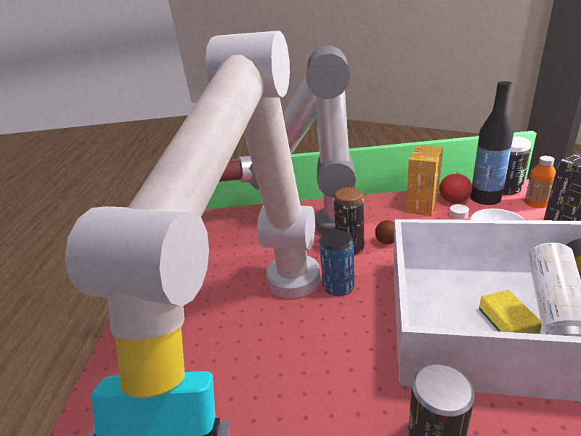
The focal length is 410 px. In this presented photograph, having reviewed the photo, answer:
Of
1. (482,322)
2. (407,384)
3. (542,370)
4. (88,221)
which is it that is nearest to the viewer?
(88,221)

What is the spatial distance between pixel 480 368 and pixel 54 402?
5.829ft

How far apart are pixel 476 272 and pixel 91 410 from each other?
0.753 meters

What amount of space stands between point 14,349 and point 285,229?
1.921m

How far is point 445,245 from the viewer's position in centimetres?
83.1

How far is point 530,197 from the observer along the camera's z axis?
1029 mm

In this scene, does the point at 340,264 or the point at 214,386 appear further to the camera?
the point at 340,264

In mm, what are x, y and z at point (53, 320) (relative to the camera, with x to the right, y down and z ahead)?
(-1246, 536, 2154)

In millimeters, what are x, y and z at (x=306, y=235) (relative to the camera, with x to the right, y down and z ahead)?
(29, 33, 767)

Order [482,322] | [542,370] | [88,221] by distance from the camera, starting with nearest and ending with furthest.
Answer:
[88,221], [542,370], [482,322]

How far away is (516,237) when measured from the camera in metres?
0.793

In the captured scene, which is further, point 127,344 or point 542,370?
point 542,370

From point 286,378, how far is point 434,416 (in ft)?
0.846

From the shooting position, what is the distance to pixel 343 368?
26.84 inches

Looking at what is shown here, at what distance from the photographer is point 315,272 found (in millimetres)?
847

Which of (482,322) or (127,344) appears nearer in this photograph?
(127,344)

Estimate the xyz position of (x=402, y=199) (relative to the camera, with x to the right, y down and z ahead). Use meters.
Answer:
(0.310, -0.051, 1.133)

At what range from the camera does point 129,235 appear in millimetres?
346

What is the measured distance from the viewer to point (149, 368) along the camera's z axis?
37.0 centimetres

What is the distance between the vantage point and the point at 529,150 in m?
1.040

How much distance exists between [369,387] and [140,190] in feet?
1.539

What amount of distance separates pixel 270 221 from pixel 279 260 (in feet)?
0.308

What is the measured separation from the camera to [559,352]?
551 mm
